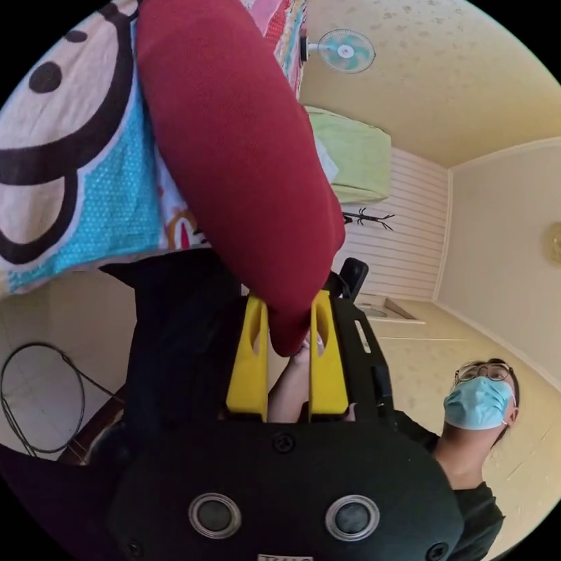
distance from camera to the spot at (221, 357) (mm):
76
distance from camera to the spot at (224, 359) (mm):
75
distance from camera to the spot at (227, 446) (mm):
42
distance from camera to the spot at (168, 294) (mm):
264
distance from camera to the spot at (462, 252) (mm):
1718
distance from camera to the spot at (393, 261) (mm):
2173
the spot at (422, 164) distance to camera (mm):
1776
